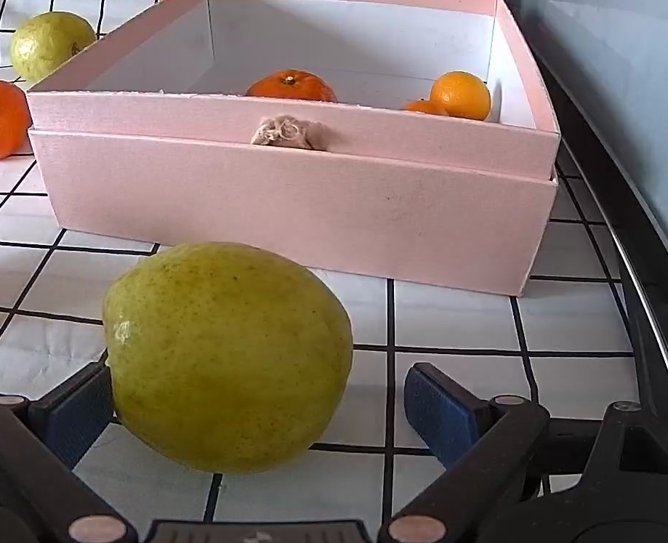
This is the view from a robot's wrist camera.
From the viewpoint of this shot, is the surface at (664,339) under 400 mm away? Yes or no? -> Yes.
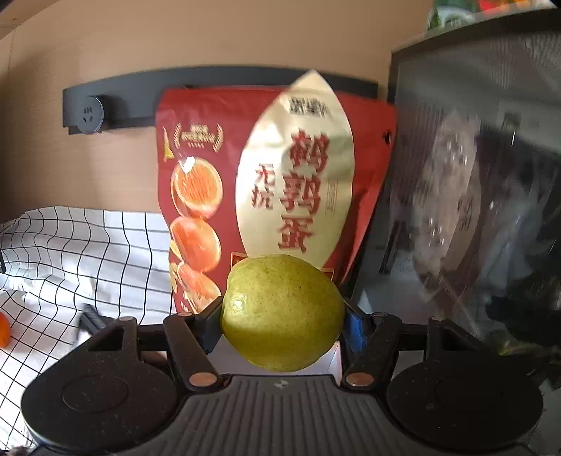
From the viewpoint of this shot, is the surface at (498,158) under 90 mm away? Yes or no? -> No.
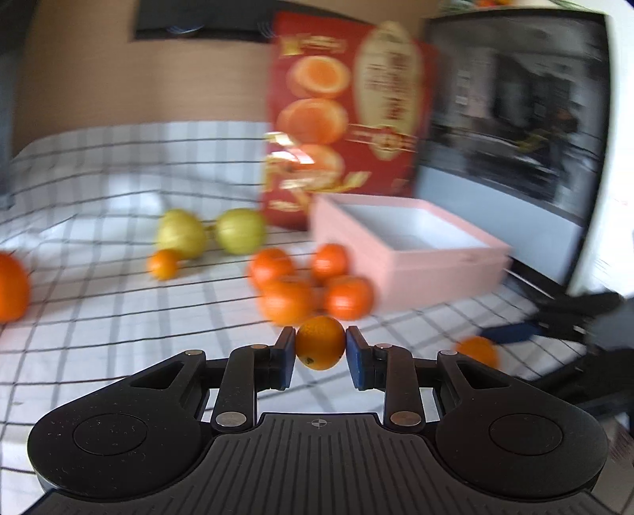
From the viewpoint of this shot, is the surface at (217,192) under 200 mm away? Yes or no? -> No.
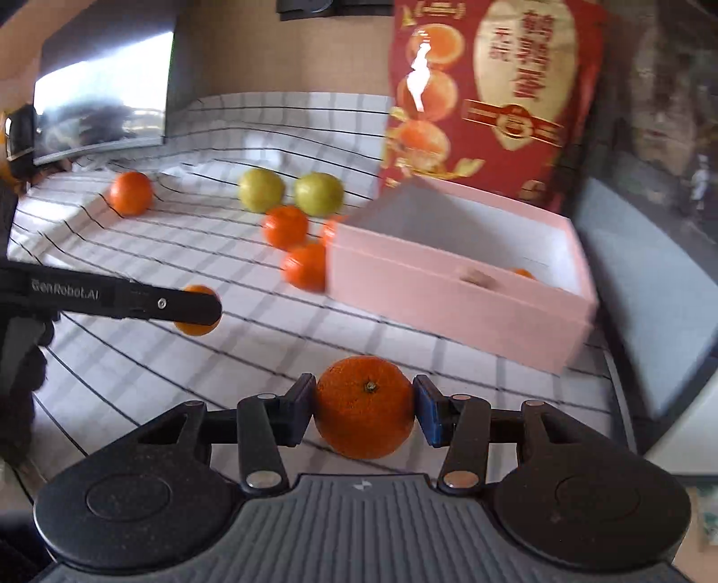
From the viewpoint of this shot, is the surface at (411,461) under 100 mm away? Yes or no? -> No.
